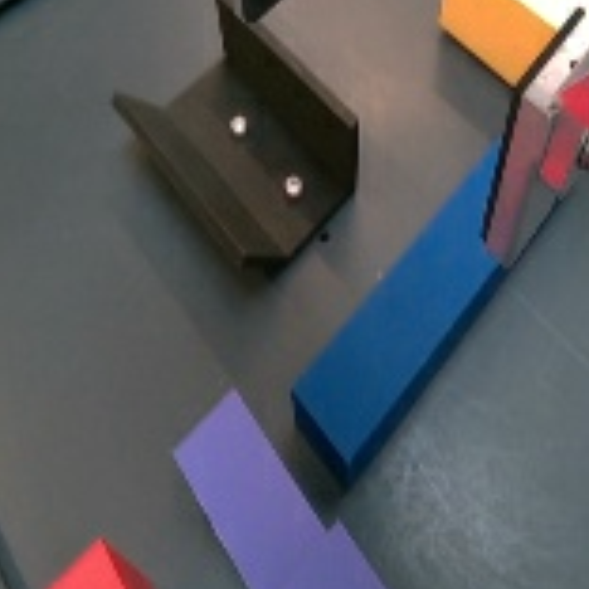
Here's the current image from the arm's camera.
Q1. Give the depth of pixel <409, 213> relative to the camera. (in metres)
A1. 0.345 m

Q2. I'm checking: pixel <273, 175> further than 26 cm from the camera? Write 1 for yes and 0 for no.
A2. 1

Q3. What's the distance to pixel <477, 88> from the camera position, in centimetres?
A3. 37.6 cm

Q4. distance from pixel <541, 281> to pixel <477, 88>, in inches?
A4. 4.4 in

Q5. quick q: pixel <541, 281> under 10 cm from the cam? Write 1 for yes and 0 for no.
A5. 0

